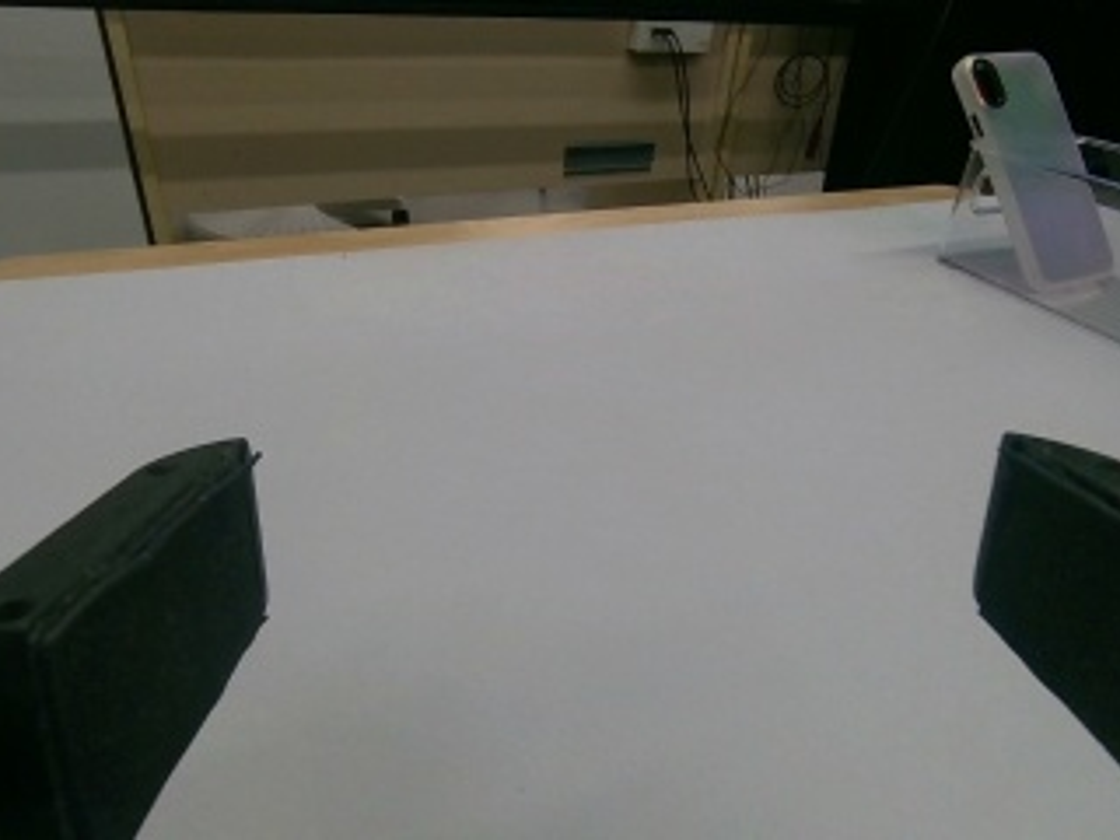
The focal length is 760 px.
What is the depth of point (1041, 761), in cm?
18.1
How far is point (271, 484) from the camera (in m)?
0.255
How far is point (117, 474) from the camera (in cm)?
25.5
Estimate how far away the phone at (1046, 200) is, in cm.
45.3
